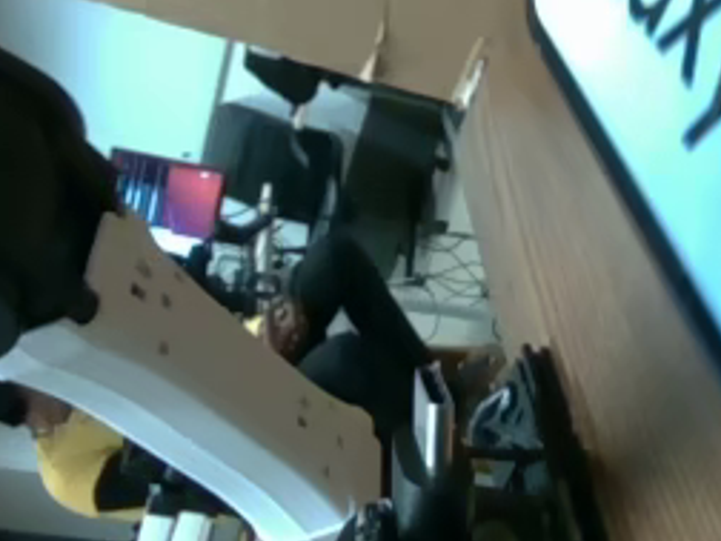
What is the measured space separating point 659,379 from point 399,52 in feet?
1.792

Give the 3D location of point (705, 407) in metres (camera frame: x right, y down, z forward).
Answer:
(0.171, 0.068, 0.446)

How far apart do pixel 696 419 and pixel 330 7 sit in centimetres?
62.6

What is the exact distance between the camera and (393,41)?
944 millimetres

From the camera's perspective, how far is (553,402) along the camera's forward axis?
2.030 ft

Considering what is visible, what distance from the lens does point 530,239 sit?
0.744 m

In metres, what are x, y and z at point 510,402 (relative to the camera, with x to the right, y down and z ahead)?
(0.109, 0.093, 0.658)

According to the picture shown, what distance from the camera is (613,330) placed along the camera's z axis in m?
0.563

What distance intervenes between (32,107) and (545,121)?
52.6cm

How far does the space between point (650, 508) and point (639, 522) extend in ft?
0.049

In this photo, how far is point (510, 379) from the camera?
0.676 metres

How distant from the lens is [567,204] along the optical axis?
675mm

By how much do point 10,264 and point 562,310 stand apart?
0.435 metres

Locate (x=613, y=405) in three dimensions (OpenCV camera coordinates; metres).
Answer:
(0.152, 0.080, 0.543)

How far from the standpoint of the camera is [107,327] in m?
0.326

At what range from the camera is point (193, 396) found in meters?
0.357

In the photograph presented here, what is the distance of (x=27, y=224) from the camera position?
296 mm
